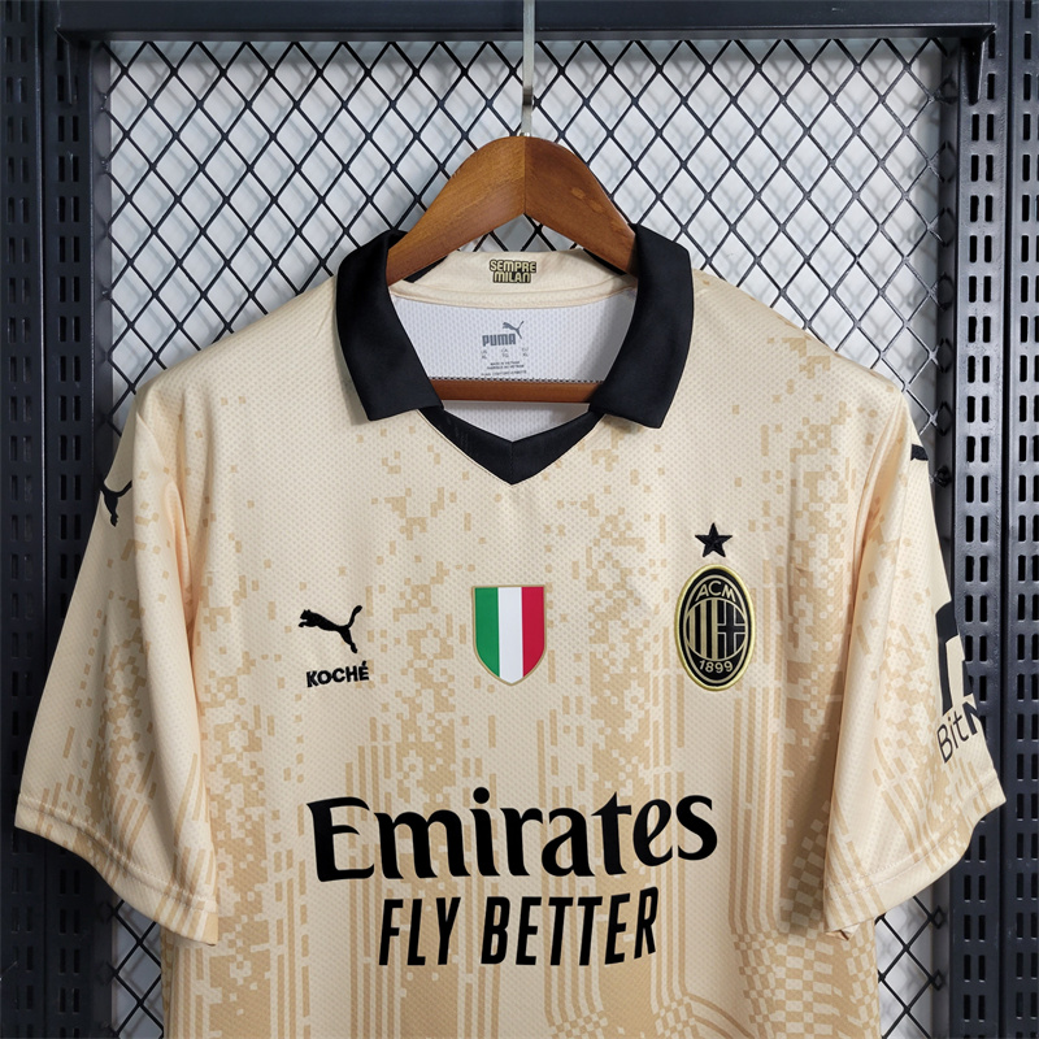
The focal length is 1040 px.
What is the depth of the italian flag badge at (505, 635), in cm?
71.0
